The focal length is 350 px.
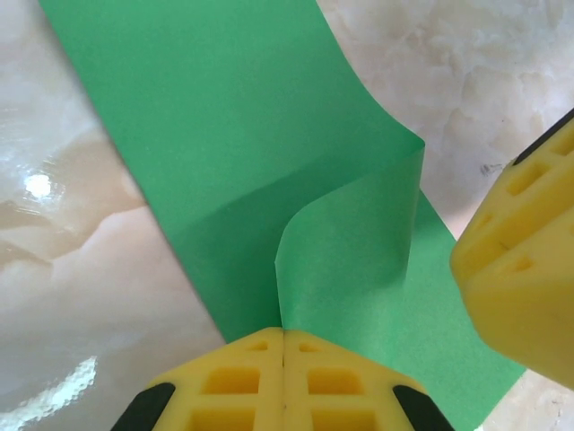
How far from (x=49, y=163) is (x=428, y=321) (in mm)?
131

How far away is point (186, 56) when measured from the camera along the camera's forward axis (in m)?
0.12

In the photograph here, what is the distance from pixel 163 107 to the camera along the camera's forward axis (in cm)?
11.3

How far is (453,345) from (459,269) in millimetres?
63

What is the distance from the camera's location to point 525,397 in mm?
132

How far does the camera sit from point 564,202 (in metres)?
0.06

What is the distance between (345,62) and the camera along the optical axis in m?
0.14

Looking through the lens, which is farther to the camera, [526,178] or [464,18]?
[464,18]

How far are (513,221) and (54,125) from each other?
12.0cm

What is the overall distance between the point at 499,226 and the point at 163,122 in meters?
0.10

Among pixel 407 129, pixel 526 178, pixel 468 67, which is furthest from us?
pixel 468 67

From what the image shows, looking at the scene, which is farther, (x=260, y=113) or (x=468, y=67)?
(x=468, y=67)

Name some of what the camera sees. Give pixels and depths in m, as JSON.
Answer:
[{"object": "sheet", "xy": [224, 117], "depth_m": 0.119}]

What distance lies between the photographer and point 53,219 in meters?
0.10

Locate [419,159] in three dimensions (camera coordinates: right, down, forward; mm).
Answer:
(56, -24, 143)

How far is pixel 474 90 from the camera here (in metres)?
0.17

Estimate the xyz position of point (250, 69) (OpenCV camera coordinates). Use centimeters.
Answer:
(-1.1, -5.4, 12.8)

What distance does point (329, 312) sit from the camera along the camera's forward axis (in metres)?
0.11
